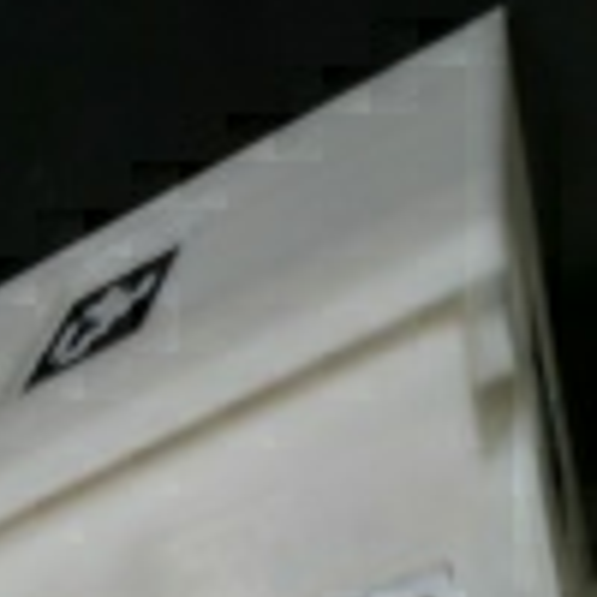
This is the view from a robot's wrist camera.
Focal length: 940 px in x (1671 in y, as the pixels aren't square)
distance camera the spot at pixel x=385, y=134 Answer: Looks like 0.14 meters.
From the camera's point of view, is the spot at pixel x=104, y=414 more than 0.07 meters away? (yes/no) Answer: Yes.
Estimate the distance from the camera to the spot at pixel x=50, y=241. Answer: The camera is 0.18 meters from the spot at pixel x=50, y=241.
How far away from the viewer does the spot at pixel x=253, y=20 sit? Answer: Close to 0.17 meters.
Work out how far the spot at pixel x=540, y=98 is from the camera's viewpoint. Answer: It's about 0.16 meters away.
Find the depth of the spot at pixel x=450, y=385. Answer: It's about 0.11 meters away.
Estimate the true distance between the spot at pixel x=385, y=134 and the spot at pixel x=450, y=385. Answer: roughly 0.04 meters
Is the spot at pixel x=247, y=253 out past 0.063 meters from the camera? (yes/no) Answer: Yes.
